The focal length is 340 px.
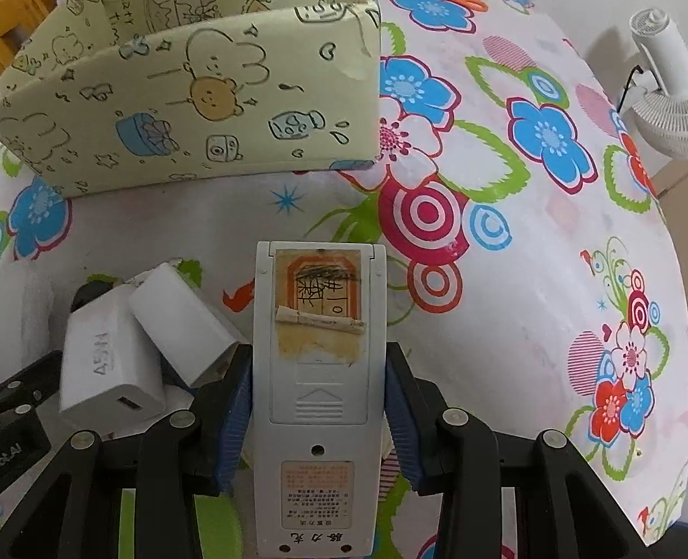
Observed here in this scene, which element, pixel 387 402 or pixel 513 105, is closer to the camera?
pixel 387 402

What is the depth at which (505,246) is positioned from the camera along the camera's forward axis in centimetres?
17.3

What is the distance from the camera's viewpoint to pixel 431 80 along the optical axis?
20.8 cm

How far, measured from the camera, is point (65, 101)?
0.305 ft

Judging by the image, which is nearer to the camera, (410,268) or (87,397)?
(87,397)

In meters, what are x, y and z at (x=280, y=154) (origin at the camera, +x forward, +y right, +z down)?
(0.150, -0.029, -0.059)

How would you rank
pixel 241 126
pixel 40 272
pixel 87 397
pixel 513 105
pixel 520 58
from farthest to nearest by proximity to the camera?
pixel 520 58 > pixel 513 105 > pixel 40 272 > pixel 241 126 > pixel 87 397

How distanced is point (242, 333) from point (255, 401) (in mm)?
56

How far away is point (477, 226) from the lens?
175mm

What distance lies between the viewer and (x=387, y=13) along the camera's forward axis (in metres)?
0.235

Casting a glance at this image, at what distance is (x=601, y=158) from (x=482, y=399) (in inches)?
8.28

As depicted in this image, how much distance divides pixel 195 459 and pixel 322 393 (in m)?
0.048

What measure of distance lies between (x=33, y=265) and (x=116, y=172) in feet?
0.313

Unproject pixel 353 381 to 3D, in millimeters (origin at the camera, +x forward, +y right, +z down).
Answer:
(105, 3, 32)

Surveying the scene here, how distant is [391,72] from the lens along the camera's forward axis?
0.683 feet

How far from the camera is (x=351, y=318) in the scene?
109 mm

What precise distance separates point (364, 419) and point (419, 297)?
76 millimetres

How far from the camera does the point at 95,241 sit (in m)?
0.163

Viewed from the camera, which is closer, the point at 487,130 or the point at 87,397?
the point at 87,397

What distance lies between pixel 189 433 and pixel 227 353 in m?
0.051

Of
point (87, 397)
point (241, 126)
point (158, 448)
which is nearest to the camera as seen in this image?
point (158, 448)

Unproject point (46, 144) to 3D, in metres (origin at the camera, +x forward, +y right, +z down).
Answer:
(0.113, -0.150, -0.068)

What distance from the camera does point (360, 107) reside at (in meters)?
0.124
